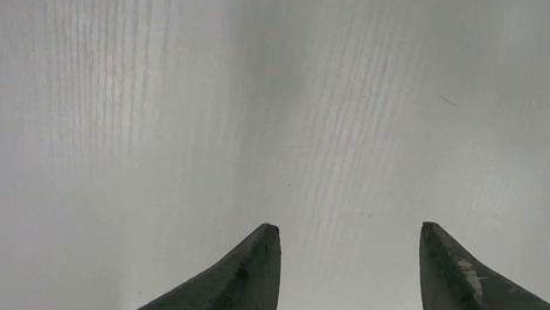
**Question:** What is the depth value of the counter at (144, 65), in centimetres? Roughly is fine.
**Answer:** 21

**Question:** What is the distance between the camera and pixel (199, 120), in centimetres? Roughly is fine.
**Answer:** 22

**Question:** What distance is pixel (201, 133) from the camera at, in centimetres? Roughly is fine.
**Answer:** 22

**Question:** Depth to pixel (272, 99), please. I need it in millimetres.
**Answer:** 220

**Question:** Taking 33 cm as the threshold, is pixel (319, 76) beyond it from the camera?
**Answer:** No.

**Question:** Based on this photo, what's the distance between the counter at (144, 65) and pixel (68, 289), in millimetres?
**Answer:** 113

